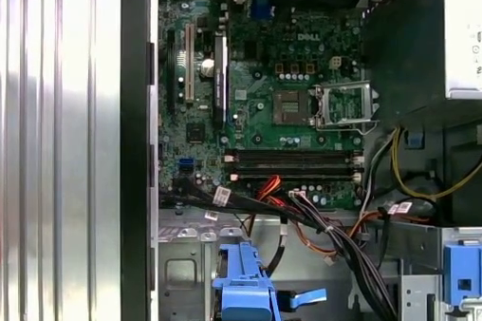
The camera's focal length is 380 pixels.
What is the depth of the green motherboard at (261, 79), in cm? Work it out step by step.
Actual size ~ 18.7 cm
Edges: (261, 20), (261, 179)
Apparent size = 179 - 20 = 159 px
Distance from the camera = focal length * actual size / apparent size = 380 * 18.7 / 159 = 44.7 cm
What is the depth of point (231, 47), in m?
0.433
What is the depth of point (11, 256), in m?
0.434
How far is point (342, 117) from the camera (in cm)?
43.9
